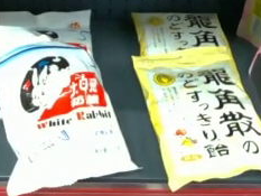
The yellow lozenge bag at pixel [204, 115] — how wide is it in reality? 10.7 centimeters.
distance camera the yellow lozenge bag at pixel [204, 115] 36.8 centimeters.
What's the distance between the yellow lozenge bag at pixel [204, 115] and the white candy bag at pixel [58, 96]? 14.6 centimeters.
Looking at this photo, what's the depth of the white candy bag at pixel [58, 96]? 35.6 centimeters.
